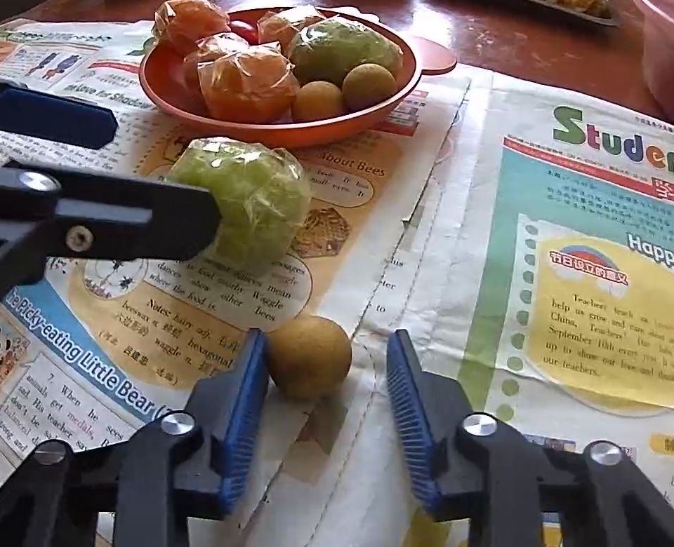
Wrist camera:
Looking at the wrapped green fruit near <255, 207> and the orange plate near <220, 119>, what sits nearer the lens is the wrapped green fruit.
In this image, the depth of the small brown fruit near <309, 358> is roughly 11.3 centimeters.
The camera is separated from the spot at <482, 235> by 16.0 centimeters.
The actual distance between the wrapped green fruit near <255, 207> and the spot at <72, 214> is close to 6.3 centimeters.
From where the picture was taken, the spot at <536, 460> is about 7.1 centimeters away.
